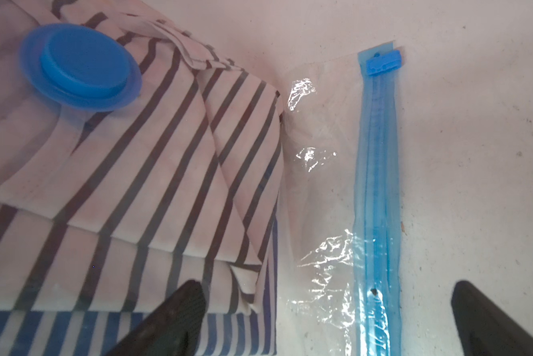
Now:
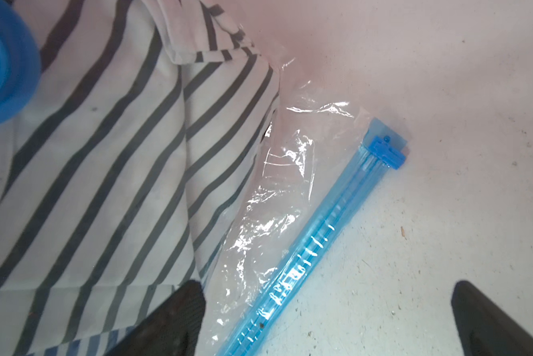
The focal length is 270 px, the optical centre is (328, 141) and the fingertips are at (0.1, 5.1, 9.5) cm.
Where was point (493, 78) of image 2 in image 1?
[495, 65]
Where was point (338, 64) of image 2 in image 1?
[333, 54]
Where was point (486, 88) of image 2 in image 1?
[488, 76]
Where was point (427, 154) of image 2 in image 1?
[427, 146]
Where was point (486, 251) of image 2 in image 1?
[490, 246]
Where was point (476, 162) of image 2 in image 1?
[478, 153]
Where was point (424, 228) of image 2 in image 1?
[424, 223]
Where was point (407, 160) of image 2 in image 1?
[406, 152]
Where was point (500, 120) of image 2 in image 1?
[503, 108]
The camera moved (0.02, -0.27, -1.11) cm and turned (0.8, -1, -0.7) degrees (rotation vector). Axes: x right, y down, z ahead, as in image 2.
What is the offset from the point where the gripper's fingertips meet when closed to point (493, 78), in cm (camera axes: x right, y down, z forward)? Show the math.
Same point in image 1: (495, 65)
Lens distortion: small
Without the rotation = (495, 65) rotated by (-0.8, 1, 0.7) degrees = (502, 70)
Parallax in x = 502 - 493 = 9 px, too small to triangulate
Depth by eye ≈ 21.3 cm
Right of the camera ≈ 13.1 cm
Down from the camera ≈ -4.6 cm
Offset = (right, down, depth) - fingertips = (13.1, -4.6, 21.3) - (0.1, 5.1, 9.5) = (13.0, -9.7, 11.8) cm
Would closing now pinch that exact spot? no
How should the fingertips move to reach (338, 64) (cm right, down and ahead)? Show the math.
Same point in image 1: (333, 54)
Lens distortion: small
Without the rotation = (333, 54) rotated by (-0.8, 1, 0.7) degrees = (339, 58)
Parallax in y = 58 - 64 = -6 px, too small to triangulate
Depth by eye ≈ 28.6 cm
Right of the camera ≈ 1.1 cm
Down from the camera ≈ -7.6 cm
Offset = (right, down, depth) - fingertips = (1.1, -7.6, 28.6) - (0.1, 5.1, 9.5) = (1.0, -12.7, 19.1) cm
Would closing now pinch that exact spot? no
